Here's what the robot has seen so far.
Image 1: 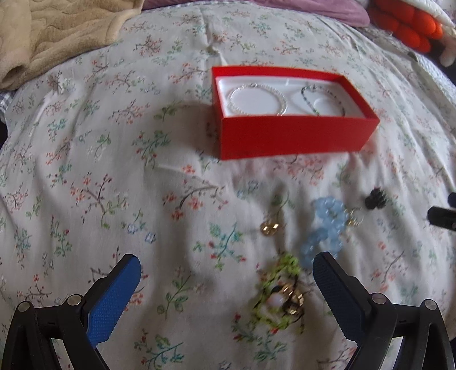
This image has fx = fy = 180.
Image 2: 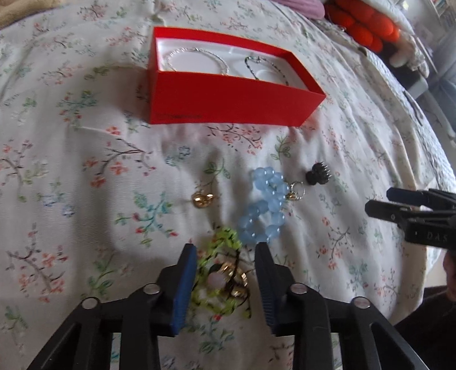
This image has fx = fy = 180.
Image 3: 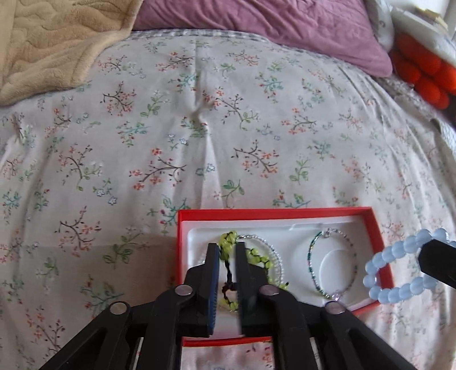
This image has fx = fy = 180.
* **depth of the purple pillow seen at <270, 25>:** 0.401 m
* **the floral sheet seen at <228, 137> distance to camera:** 0.252 m
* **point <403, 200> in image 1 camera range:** 0.193 m
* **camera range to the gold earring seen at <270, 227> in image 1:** 0.180 m
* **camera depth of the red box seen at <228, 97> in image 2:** 0.169 m
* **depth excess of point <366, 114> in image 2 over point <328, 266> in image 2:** 0.174 m
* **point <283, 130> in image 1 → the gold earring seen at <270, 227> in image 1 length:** 0.089 m
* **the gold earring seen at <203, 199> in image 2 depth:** 0.161 m
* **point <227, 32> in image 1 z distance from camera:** 0.321 m
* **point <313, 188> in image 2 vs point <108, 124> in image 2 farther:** Point <313, 188> in image 2
